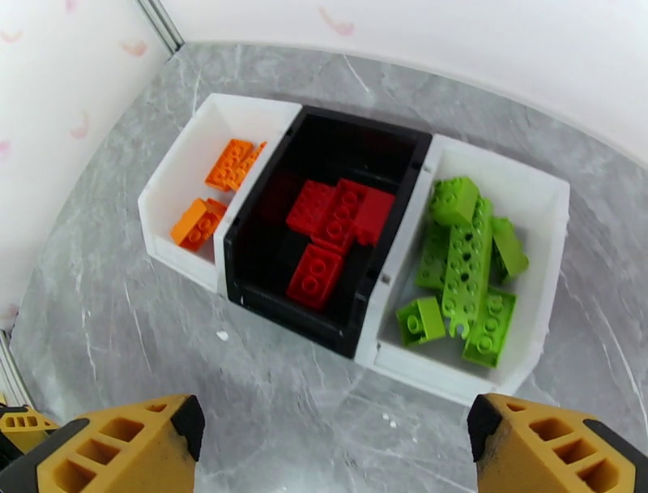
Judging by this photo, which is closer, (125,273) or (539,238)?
(539,238)

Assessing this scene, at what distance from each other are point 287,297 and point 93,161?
470 millimetres

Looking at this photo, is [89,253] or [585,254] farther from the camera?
[89,253]

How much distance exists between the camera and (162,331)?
1.063ft

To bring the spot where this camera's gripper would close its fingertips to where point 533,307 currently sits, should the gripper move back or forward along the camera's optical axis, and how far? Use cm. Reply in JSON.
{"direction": "forward", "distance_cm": 11.4}

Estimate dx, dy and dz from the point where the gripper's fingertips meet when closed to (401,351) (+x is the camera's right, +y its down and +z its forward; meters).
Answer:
(0.046, 0.024, 0.141)

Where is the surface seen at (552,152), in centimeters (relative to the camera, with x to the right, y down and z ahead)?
(24.6, -10.6, 30.9)

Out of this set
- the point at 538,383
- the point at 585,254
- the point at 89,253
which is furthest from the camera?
the point at 89,253

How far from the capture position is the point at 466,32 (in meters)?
0.319

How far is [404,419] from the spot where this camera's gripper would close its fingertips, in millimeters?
194

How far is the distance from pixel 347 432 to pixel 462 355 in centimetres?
11.5

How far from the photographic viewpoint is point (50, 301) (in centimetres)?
38.2

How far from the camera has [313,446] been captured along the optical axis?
0.256 meters

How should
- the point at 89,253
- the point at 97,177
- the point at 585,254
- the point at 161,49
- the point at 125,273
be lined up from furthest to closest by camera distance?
the point at 161,49 → the point at 97,177 → the point at 89,253 → the point at 125,273 → the point at 585,254

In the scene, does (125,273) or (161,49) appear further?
(161,49)

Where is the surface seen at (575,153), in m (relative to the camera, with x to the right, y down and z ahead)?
(0.281, -0.109, 0.303)

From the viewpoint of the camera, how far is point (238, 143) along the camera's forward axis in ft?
1.233

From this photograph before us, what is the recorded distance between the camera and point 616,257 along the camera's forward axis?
25.2cm

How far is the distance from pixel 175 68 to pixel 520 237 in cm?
61.4

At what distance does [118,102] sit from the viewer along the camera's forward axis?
550 mm

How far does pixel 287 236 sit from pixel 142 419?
0.266m

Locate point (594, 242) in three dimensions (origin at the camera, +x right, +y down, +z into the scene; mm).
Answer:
(265, -5, 265)

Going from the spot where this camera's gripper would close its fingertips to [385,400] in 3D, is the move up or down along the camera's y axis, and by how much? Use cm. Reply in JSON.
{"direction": "down", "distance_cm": 7.8}

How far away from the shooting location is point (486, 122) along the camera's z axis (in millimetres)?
339

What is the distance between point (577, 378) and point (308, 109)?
1.139 feet

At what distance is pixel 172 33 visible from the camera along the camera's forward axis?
1.798 feet

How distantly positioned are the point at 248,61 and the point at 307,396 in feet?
1.559
